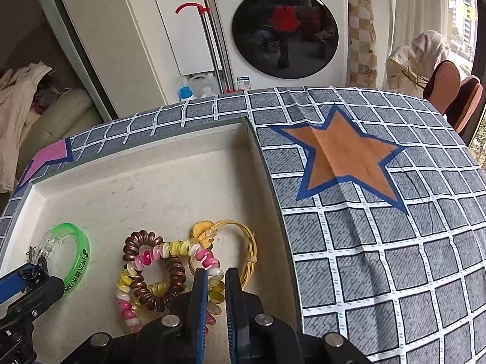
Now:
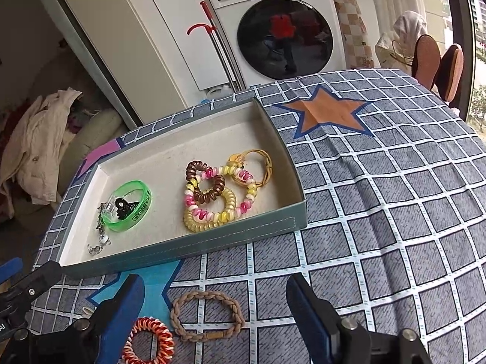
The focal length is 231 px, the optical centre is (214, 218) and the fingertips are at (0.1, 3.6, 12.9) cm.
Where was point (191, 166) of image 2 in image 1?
[132, 239]
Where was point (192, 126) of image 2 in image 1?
[151, 147]
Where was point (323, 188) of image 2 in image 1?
[330, 309]
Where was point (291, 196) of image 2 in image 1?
[283, 313]
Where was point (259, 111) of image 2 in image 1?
[248, 137]
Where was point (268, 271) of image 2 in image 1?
out of view
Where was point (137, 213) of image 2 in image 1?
[69, 283]
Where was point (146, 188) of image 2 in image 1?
[81, 241]
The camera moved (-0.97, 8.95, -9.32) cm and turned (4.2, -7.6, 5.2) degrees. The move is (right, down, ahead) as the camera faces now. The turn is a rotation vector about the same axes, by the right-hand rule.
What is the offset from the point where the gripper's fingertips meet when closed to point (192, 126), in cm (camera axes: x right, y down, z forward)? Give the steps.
Same point in image 1: (151, 147)
Lens distortion: too large to triangulate
Depth by eye ~ 32.6 cm
Right of the camera ~ -3.2 cm
Down from the camera ~ -13.9 cm
Offset = (right, down, depth) - fingertips = (-3.2, -13.9, 32.6) - (0.1, 3.6, 12.9) = (-3.3, -17.5, 19.7) cm
Between the fingers? no
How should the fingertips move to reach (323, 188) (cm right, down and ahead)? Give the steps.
Same point in image 1: (330, 309)
Lens distortion: too large to triangulate
Depth by eye ~ 20.5 cm
Right of the camera ~ 10.6 cm
Down from the camera ~ -2.9 cm
Offset = (right, down, depth) - fingertips = (10.6, -2.9, 20.5) - (0.1, 3.6, 12.9) = (10.5, -6.5, 7.6) cm
Between the fingers? no
